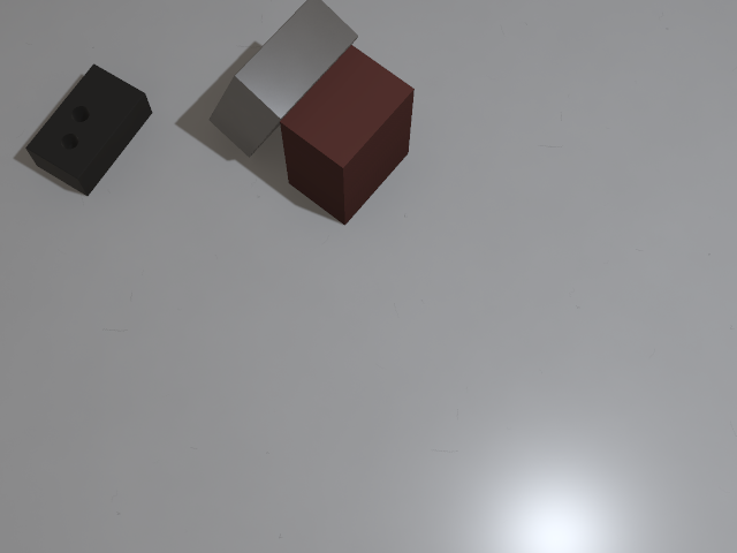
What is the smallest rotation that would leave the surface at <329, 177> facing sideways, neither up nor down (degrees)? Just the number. 0
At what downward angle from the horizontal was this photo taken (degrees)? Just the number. 70
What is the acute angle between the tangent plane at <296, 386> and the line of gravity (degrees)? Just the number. 90
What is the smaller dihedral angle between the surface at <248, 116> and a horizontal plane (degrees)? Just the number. 90
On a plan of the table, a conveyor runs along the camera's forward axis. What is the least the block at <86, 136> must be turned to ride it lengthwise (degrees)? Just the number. 31
